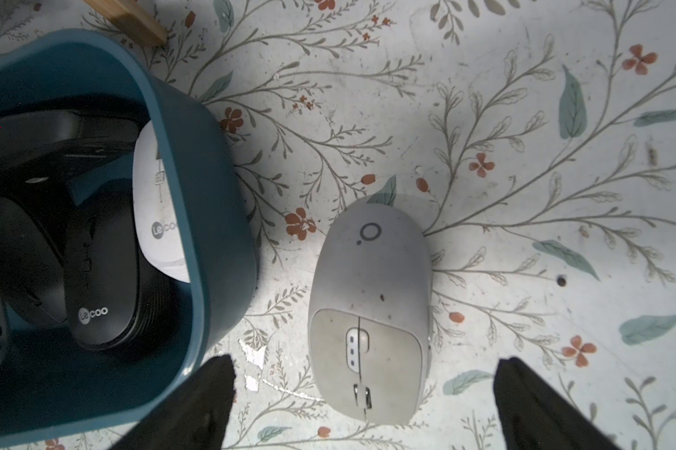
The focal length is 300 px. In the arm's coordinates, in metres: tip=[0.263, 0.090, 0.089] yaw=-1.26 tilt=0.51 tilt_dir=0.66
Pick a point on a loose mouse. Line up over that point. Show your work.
Loose mouse: at (369, 291)
Spot straight below the gripper: (387, 322)
Error right in the picture ≈ -0.009 m
Error up in the picture ≈ 0.011 m
Picture right, in the arm's axes = (cos(yaw), sin(yaw)) = (cos(-1.26), sin(-1.26)) = (0.306, -0.952)
Picture up, in the arm's axes = (-sin(yaw), cos(yaw)) = (0.952, 0.306)
Move = error right × picture right + error up × picture up = -0.009 × (0.306, -0.952) + 0.011 × (0.952, 0.306) = (0.008, 0.012) m
Goal = tip + move = (0.263, 0.090) + (0.008, 0.012) = (0.271, 0.102) m
Length of the move = √(0.008² + 0.012²) = 0.014 m
Lined up before the move (within 0.02 m)? 0.014 < 0.02, so yes
